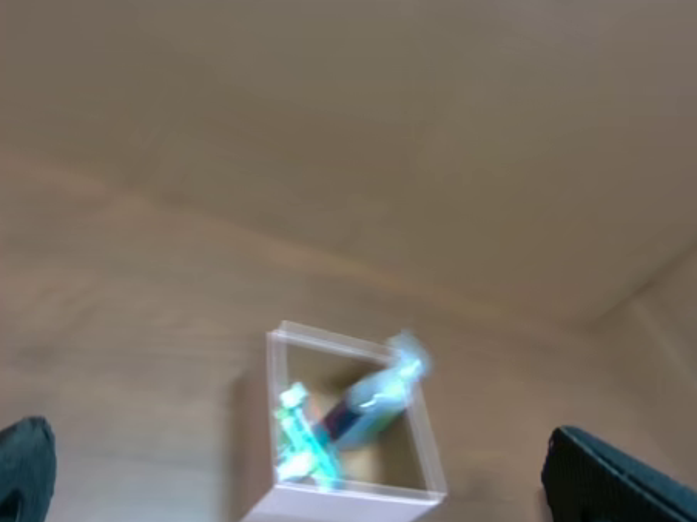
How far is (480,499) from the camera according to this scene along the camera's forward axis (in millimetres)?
705

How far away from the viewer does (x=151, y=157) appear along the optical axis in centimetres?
76.8

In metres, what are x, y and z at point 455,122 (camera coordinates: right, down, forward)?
(0.166, -0.217, 0.805)

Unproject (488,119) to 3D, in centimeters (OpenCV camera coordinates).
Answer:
(21.6, -22.2, 81.0)

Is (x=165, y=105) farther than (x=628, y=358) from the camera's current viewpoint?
No

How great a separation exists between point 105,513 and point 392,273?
2.152 feet

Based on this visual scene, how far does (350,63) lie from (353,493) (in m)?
0.555

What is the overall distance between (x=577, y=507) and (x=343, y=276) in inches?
31.99

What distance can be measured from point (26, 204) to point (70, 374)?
27.5 cm

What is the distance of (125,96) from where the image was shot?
69.3 centimetres

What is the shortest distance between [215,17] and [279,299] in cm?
40.7

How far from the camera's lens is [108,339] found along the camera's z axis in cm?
57.6

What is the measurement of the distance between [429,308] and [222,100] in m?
0.527

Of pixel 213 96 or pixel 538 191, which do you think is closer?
pixel 213 96

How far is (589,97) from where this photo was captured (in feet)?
2.657

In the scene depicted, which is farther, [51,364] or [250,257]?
[250,257]

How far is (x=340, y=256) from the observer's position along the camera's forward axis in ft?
3.080

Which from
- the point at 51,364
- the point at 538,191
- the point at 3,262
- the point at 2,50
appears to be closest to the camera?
the point at 51,364

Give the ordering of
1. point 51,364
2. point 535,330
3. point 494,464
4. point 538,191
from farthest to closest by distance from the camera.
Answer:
point 535,330
point 538,191
point 494,464
point 51,364

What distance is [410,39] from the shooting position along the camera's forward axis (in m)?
0.702

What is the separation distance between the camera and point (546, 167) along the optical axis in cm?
89.3

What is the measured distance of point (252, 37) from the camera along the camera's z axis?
66.5 centimetres

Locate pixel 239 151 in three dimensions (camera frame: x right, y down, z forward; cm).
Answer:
(-17.4, -17.4, 78.5)
